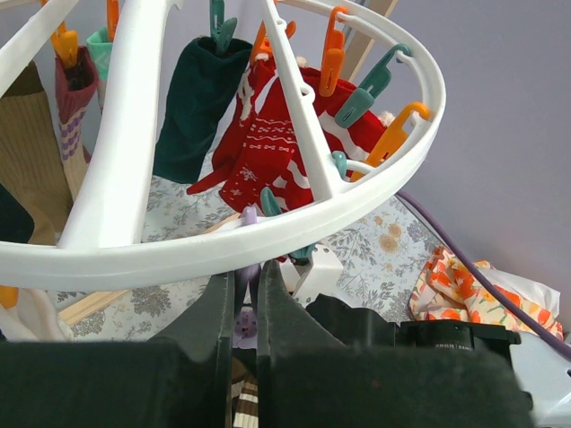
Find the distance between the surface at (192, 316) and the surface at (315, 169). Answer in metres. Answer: Around 0.089 meters
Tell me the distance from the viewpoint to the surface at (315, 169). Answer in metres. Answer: Around 0.159 meters
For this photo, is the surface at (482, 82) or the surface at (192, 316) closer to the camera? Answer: The surface at (192, 316)
